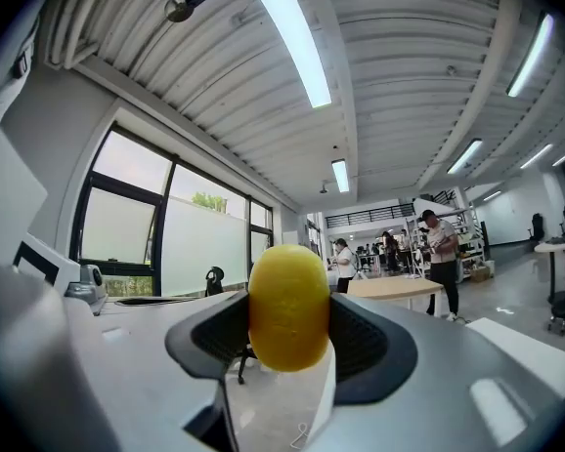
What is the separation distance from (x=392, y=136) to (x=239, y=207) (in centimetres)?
280.1

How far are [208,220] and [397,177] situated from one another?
3.823 meters

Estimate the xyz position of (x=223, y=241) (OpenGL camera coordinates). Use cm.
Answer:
(-93.6, -24.9, -227.3)

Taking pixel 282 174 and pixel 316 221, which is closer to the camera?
pixel 282 174

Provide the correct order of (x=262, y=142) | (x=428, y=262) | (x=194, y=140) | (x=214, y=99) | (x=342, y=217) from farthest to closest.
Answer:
1. (x=342, y=217)
2. (x=428, y=262)
3. (x=262, y=142)
4. (x=194, y=140)
5. (x=214, y=99)

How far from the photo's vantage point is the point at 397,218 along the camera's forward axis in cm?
403.7

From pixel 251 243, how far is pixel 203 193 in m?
1.324

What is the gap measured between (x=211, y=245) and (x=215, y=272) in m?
0.855

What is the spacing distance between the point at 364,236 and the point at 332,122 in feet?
13.045

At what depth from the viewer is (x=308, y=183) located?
9.970 ft

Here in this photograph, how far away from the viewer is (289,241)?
334.6 centimetres

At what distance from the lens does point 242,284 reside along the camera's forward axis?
253.4 centimetres

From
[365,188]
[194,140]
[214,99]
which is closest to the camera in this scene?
[214,99]

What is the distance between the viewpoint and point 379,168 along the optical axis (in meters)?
2.423

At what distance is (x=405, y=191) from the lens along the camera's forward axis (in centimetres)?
309.2

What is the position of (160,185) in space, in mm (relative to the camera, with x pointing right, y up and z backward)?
(-1456, 466, -1473)

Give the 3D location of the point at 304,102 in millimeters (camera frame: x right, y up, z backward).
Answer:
(214, 1300, -1264)

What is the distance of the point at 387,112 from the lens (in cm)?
125.4

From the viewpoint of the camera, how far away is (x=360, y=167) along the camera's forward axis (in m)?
2.441

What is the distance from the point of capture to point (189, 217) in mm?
1784

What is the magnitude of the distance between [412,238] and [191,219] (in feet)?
14.965

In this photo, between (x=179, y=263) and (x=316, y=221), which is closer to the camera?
(x=179, y=263)

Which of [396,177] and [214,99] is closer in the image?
[214,99]
